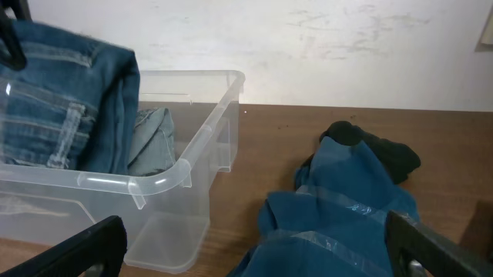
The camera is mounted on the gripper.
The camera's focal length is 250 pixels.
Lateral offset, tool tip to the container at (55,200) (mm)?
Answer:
left 165 millimeters
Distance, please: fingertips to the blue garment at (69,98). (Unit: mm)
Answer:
approximately 252 millimeters
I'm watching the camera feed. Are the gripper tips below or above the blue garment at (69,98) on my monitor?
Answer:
below
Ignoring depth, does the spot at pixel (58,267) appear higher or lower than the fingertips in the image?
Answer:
lower
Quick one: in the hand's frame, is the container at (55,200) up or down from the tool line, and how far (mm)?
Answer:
down 69 millimeters
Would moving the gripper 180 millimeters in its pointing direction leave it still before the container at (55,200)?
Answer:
no
